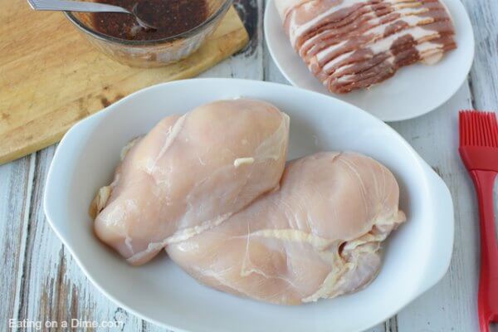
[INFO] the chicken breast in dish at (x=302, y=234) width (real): 9.9 cm
